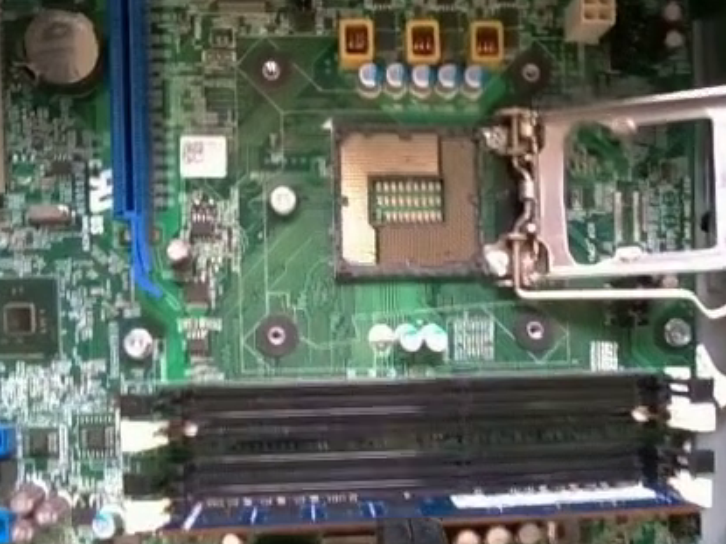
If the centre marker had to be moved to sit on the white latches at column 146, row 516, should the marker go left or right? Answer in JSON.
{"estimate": "left"}

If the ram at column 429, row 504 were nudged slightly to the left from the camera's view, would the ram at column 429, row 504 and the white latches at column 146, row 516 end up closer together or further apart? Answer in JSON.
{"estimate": "closer together"}

